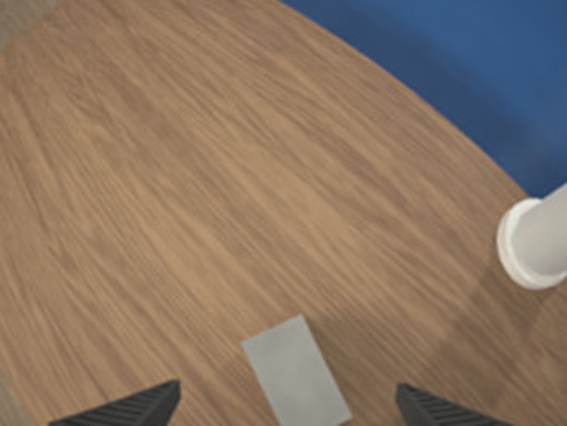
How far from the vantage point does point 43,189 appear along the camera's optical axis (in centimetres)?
35.7

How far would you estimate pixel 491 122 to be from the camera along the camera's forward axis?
53.1 centimetres

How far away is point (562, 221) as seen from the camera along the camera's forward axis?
0.228 m

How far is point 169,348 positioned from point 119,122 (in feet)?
0.822

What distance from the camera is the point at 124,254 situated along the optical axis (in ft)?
1.081

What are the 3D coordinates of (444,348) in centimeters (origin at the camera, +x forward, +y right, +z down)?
(29.1, 14.3, 11.9)

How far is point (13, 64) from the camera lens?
0.436 metres

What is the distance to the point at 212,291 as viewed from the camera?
316mm

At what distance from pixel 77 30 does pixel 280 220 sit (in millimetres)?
429

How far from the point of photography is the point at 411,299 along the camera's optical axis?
30.7 centimetres

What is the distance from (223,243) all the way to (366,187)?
0.469 ft

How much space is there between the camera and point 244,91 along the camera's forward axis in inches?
15.21

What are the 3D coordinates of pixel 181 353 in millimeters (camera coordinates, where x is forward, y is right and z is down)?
(298, -89, 122)
